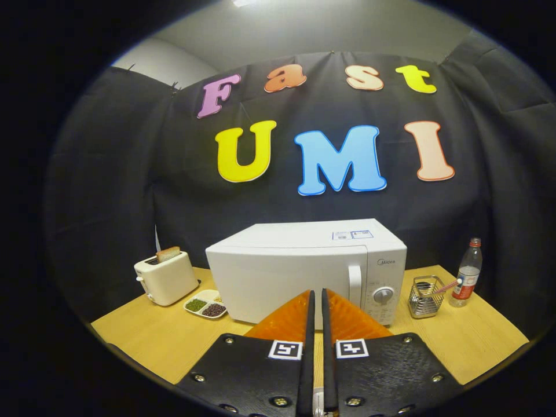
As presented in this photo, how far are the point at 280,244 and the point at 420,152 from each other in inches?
24.71

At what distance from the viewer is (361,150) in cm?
63.3

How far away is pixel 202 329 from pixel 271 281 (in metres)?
0.287

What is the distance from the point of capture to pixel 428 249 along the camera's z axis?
51.0cm

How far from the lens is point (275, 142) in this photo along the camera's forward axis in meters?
0.770

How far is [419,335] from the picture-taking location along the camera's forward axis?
22.0 cm

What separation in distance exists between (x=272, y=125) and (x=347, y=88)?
0.398 m

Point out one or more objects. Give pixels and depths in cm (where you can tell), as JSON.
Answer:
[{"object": "white toaster", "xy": [165, 278], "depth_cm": 50.0}, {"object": "divided white food plate", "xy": [205, 303], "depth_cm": 50.0}, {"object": "wooden table", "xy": [164, 338]}, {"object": "white microwave", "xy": [303, 271], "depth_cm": 30.2}, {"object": "plastic water bottle", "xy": [467, 273]}, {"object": "wire holder", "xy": [425, 297]}]

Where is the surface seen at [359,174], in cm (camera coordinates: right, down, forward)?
(29.2, -14.7, 63.9)

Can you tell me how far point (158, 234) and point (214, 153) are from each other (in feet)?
2.038

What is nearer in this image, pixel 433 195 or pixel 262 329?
pixel 262 329

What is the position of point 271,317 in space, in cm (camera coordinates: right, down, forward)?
(-0.8, 7.6, 9.9)

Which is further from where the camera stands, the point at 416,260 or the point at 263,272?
the point at 416,260

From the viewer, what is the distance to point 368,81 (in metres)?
0.616

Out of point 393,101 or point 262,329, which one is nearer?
point 262,329

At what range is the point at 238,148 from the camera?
2.718ft

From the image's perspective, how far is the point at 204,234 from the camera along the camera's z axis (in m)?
0.876

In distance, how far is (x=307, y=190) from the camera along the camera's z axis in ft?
2.369
